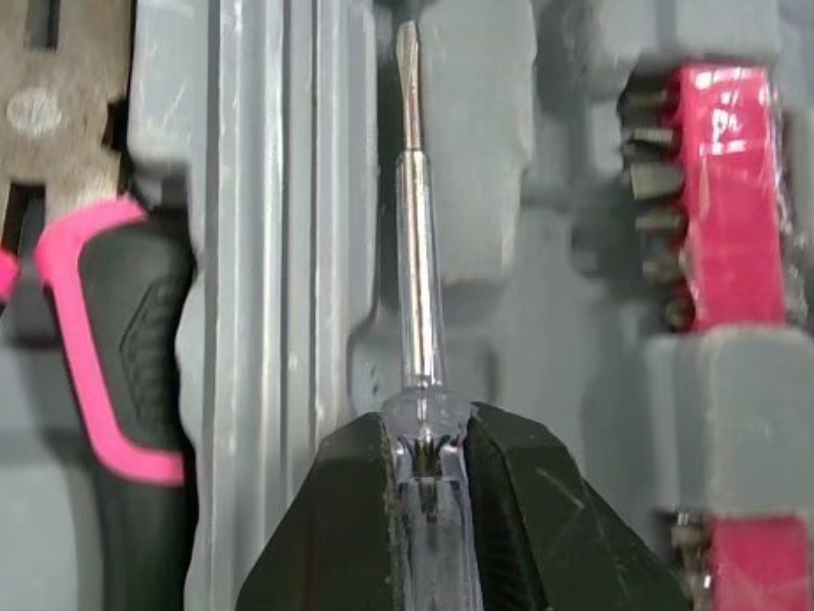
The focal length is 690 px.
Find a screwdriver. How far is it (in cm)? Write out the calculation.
Position in the image: (425, 419)
Edge pixels: (383, 409), (467, 400)
Size in pixels = √((467 − 383)² + (409 − 400)²) = 84 px
Real size ≈ 1.2 cm
Distance = focal length × real size ÷ size in pixels = 690 × 1.2 ÷ 84 = 9.9 cm
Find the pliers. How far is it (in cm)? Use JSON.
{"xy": [37, 73], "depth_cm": 10.1}
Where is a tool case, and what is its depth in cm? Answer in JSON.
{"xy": [261, 132], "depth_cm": 10.2}
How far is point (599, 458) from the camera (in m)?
0.114
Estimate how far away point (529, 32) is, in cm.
11.2
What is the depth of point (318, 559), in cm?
6.6
